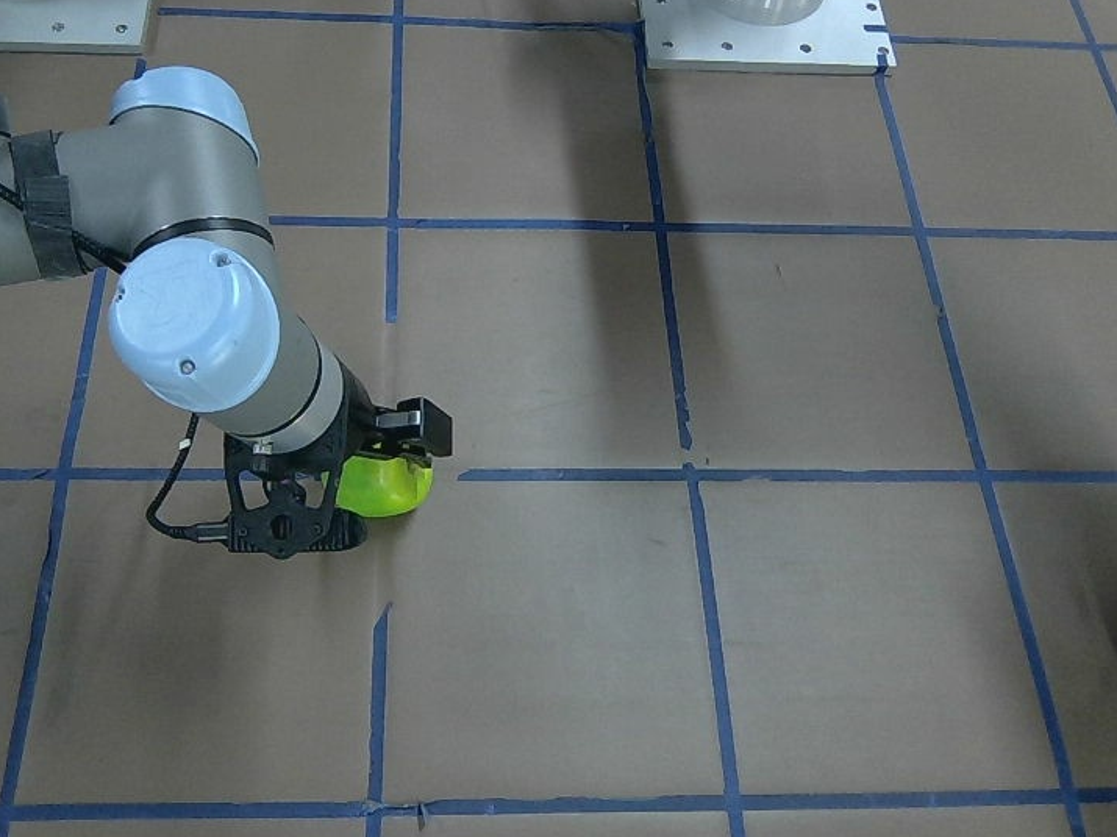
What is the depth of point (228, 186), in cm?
57.5
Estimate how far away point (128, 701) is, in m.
0.761
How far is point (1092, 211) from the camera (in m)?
1.011
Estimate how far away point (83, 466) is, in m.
0.847
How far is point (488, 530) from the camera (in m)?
0.834
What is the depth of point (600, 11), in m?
1.109
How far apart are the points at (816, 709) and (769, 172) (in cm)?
48.4
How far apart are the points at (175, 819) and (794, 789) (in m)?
0.420
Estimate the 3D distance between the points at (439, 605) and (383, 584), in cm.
4.4
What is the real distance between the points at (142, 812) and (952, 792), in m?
0.553
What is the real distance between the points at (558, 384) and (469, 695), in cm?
25.8
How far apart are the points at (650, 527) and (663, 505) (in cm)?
2.2
